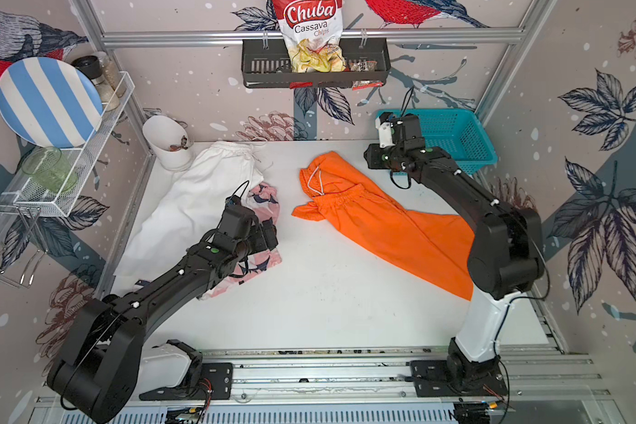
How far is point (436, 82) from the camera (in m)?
1.13
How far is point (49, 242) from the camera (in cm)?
78.6
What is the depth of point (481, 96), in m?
1.14
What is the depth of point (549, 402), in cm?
75.7
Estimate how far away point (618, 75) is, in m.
0.69
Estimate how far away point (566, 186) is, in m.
0.82
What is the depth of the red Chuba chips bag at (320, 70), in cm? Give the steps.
Actual size ≈ 14.6 cm
Endpoints: (294, 71), (347, 70)
Size in the image = √((347 - 294)² + (71 - 70)²) = 53 px
Focal length ≈ 330 px
Depth = focal length · actual size / size in the image = 330 · 14.6 / 53 = 90.9 cm
